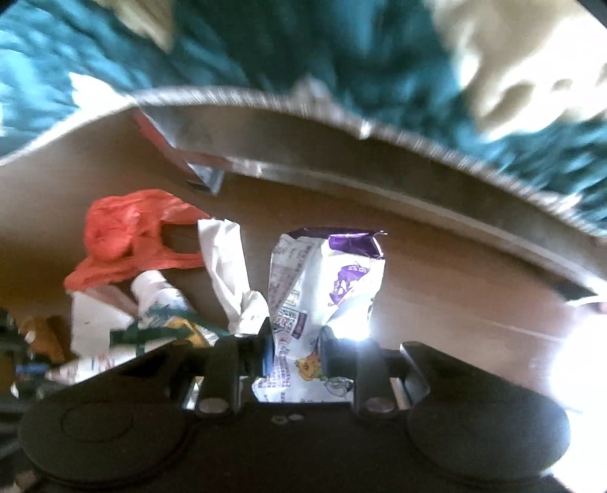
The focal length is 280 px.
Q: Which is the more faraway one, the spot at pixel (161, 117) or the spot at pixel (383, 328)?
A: The spot at pixel (383, 328).
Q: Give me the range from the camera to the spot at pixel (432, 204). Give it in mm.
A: 215 mm.
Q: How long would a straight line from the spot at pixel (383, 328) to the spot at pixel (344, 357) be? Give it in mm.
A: 221 mm.
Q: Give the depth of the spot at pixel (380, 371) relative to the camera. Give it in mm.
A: 71 mm.
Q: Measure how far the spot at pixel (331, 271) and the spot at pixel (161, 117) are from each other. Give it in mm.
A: 192 mm.
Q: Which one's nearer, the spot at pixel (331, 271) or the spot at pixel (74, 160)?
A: The spot at pixel (331, 271).
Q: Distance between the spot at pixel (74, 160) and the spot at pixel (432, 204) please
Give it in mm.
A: 541 mm.
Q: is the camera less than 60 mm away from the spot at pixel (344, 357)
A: No.
